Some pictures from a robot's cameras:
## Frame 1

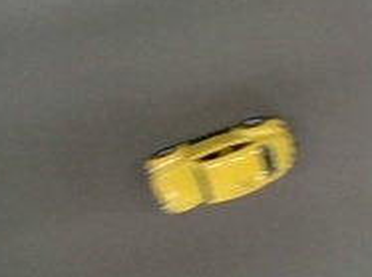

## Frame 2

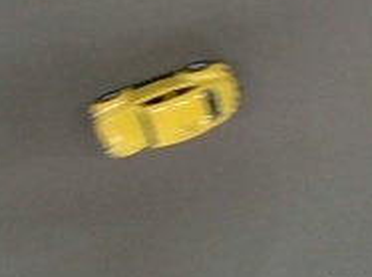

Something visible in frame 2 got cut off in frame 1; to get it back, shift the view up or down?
Down.

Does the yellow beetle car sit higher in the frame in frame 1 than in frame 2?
No.

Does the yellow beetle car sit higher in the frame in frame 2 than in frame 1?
Yes.

